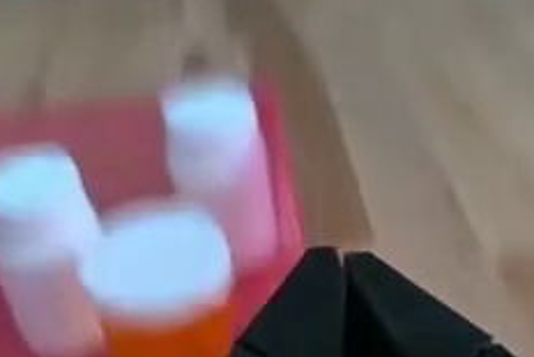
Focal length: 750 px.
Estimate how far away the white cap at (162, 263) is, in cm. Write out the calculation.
Physical span ~ 4.6 cm
Endpoints: (81, 263), (231, 263)
Apparent span = 231 - 81 = 150 px
Depth = focal length * physical span / apparent span = 750 * 4.6 / 150 = 23.0 cm
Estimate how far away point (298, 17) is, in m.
0.544
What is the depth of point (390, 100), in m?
0.427
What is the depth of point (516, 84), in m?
0.425
